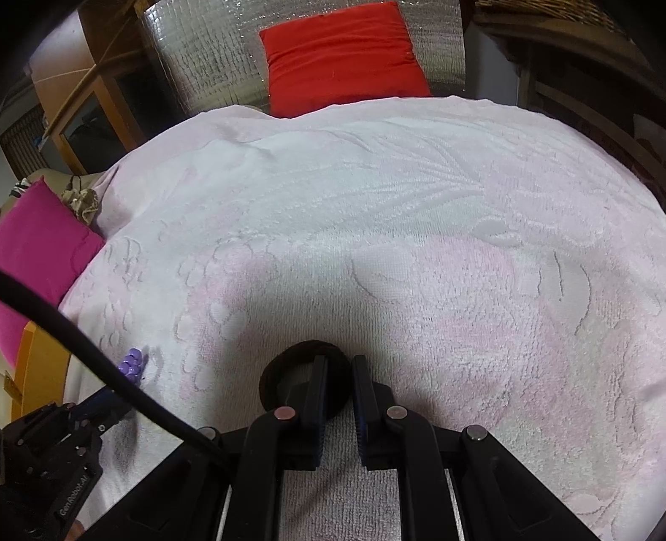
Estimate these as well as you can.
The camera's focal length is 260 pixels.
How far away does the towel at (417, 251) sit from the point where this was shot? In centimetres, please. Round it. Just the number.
14
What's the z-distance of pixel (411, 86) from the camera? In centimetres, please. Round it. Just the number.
49
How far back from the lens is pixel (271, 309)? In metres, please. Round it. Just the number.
0.15
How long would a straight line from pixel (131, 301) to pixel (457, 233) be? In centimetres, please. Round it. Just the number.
29
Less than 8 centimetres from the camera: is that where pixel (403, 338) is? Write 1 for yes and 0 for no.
0
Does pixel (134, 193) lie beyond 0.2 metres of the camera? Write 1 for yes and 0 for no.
1
